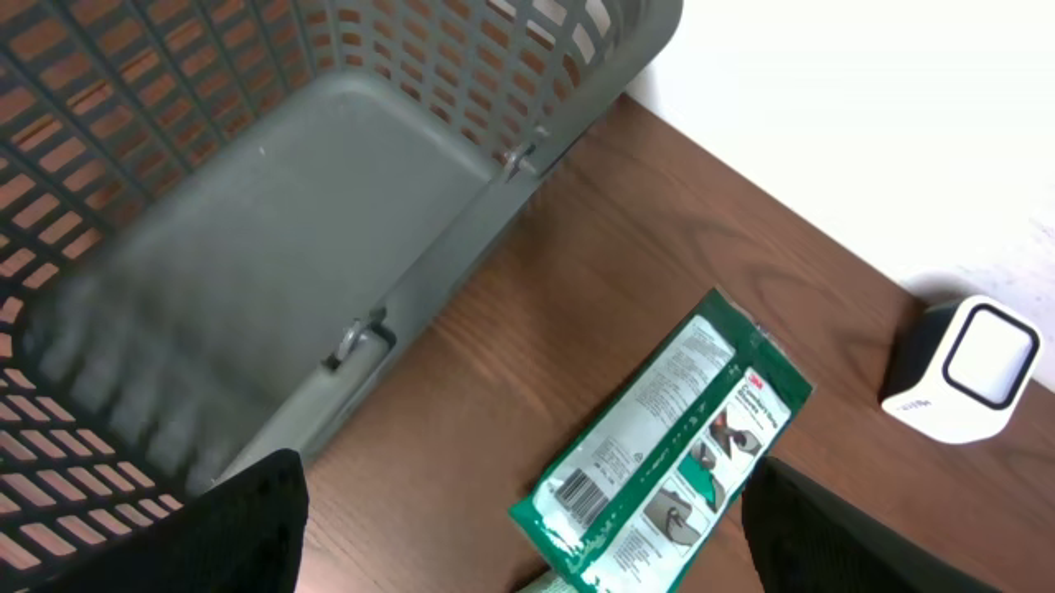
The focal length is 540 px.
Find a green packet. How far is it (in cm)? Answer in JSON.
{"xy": [620, 511], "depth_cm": 42.4}
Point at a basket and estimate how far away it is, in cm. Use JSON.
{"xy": [281, 155], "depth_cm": 48.8}
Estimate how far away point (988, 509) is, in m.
0.52
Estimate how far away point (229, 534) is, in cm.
7.1
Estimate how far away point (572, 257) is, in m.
0.52
